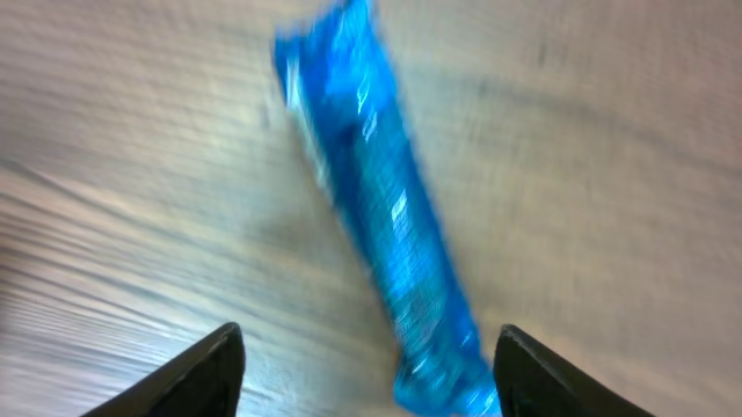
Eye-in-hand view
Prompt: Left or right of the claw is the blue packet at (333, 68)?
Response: left

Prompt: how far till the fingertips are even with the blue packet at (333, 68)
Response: 9cm

